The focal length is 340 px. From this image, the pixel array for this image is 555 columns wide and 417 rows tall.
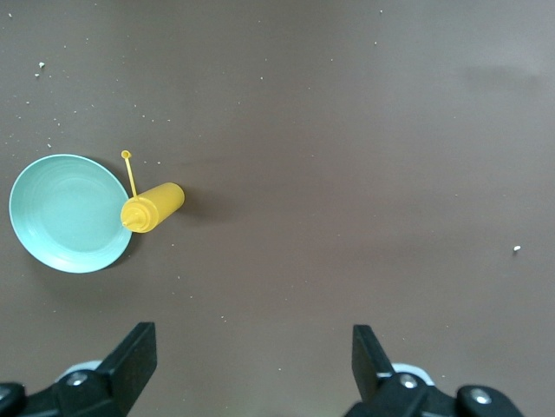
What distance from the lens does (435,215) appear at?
1.903ft

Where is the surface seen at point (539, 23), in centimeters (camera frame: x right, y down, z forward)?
(40.5, -29.0, 52.0)

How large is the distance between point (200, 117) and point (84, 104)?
0.609ft

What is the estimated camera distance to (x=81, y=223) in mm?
564

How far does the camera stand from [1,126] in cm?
53.5

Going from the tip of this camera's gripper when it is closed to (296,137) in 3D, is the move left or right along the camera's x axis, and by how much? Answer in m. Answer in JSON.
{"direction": "right", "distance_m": 0.038}

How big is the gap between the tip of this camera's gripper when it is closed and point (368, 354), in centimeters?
6.1

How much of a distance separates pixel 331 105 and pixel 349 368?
1.588ft

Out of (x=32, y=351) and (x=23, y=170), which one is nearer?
(x=23, y=170)

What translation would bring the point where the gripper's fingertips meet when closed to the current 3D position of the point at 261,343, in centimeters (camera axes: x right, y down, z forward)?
(-2.3, 18.9, 46.0)

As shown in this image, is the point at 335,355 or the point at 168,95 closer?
the point at 168,95

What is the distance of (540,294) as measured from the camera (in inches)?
24.19

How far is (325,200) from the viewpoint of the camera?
0.570 metres

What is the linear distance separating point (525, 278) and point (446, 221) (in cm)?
19.2

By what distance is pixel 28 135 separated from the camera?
21.19 inches

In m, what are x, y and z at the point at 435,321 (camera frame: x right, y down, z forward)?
(0.291, 0.208, 0.622)

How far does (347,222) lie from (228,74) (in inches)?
12.25

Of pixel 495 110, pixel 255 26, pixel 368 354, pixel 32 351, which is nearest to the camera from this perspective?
pixel 368 354

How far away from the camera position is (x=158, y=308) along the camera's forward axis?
1.988 feet

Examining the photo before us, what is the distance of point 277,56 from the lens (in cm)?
52.1

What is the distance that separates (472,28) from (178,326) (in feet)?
2.302

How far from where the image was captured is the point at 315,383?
644 mm

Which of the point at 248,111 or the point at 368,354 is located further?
the point at 248,111

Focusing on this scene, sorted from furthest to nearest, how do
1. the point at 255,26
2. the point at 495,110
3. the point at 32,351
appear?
the point at 32,351 > the point at 495,110 > the point at 255,26

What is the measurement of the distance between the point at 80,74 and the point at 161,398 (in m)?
0.596

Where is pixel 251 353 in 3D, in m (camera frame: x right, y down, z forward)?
(-0.052, 0.268, 0.628)

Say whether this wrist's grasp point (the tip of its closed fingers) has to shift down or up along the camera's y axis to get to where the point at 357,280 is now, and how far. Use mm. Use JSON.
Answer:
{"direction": "down", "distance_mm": 66}
